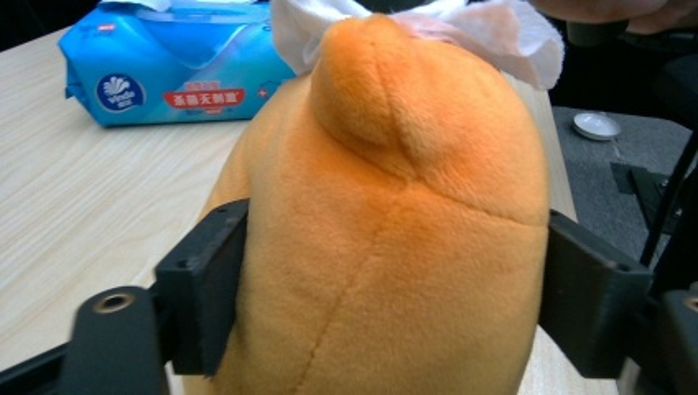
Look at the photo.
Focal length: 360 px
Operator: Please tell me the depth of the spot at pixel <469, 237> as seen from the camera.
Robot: 60 mm
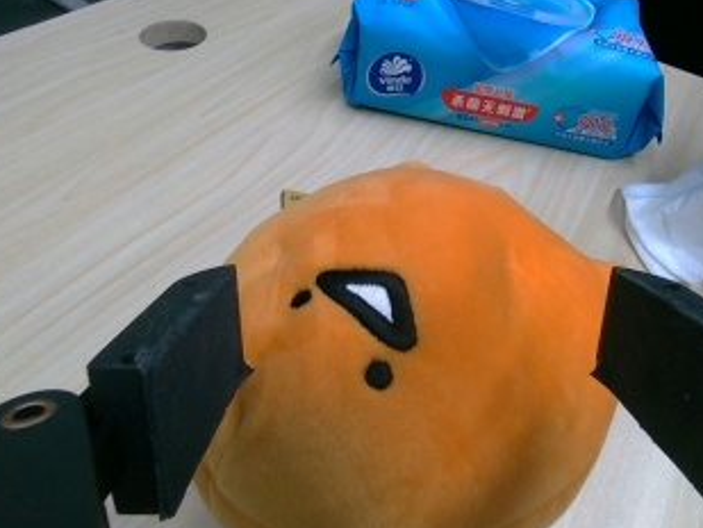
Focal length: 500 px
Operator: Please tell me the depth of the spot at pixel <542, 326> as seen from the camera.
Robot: 117 mm
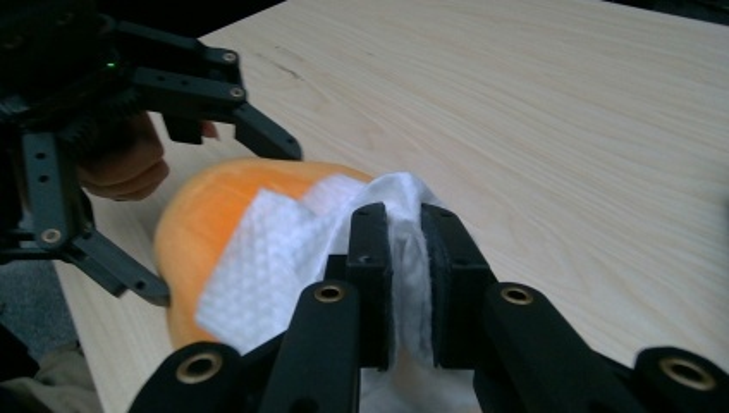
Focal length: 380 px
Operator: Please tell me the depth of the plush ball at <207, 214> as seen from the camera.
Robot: 119 mm
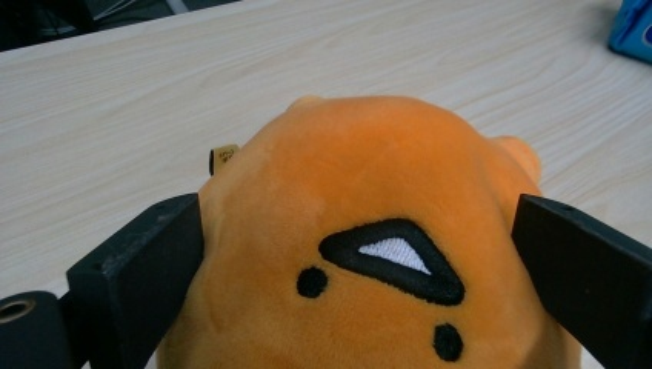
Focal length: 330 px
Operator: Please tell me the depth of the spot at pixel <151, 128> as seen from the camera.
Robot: 226 mm
